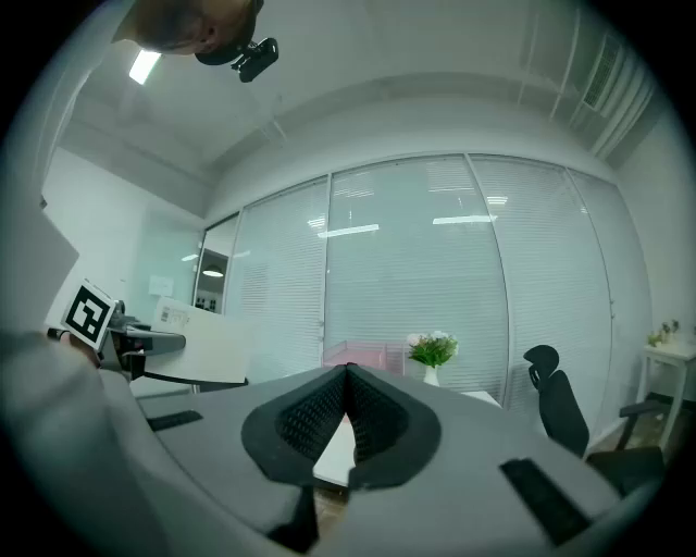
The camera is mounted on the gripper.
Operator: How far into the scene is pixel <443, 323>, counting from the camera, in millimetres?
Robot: 782mm
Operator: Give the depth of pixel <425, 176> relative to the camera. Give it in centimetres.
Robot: 100.1cm
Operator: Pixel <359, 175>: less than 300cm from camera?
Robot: Yep
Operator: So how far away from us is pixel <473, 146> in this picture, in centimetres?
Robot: 93.6cm
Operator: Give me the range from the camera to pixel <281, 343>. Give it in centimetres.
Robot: 106.1cm
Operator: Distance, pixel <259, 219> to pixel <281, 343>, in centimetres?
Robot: 117.0cm
